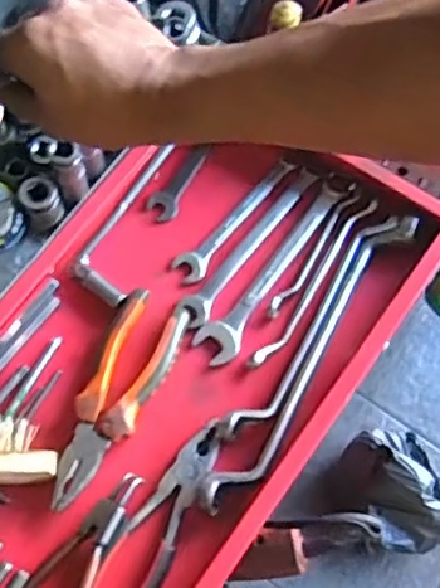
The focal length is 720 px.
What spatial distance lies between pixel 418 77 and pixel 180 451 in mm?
322

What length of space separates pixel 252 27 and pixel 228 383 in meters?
0.45

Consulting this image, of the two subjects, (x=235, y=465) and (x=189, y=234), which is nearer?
(x=235, y=465)

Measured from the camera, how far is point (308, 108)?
1.237ft

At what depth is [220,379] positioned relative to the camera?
1.852 feet

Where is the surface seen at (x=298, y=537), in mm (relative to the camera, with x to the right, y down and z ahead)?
(70, 221, 661)

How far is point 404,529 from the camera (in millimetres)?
967

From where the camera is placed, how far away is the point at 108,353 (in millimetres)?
553

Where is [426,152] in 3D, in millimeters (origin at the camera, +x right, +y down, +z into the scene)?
(102, -70, 374)

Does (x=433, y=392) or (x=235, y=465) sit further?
(x=433, y=392)

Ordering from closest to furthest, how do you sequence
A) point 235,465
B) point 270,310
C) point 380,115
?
point 380,115, point 235,465, point 270,310

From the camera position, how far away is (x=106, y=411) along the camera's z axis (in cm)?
53.8

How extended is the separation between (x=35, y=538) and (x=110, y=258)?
0.23 m

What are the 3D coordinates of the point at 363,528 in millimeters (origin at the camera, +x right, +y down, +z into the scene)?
(120, 198, 619)

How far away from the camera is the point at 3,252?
0.57 metres

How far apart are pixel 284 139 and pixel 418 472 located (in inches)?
26.46

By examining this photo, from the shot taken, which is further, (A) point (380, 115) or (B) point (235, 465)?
(B) point (235, 465)

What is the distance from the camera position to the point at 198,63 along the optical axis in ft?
1.29

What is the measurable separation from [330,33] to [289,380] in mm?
274

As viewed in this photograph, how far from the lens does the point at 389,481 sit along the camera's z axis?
97.7cm

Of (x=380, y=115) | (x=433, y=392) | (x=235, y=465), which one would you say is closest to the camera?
(x=380, y=115)

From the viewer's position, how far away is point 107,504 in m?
0.51

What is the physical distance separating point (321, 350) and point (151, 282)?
0.15 metres
